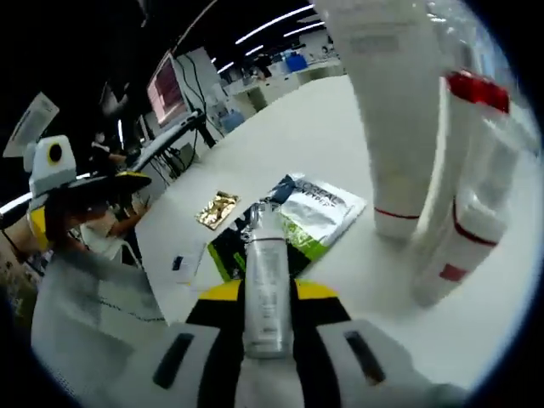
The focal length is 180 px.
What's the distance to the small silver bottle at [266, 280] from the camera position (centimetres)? It's roughly 10 centimetres from the lens.
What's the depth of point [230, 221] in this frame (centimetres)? Around 23 centimetres.
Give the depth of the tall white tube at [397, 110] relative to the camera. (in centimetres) Roughly 6 centimetres from the viewpoint.
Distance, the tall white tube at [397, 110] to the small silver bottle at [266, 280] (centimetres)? Roughly 12 centimetres in a straight line.
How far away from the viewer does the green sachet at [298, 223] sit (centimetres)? The green sachet at [298, 223] sits about 18 centimetres away.
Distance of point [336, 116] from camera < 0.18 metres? no
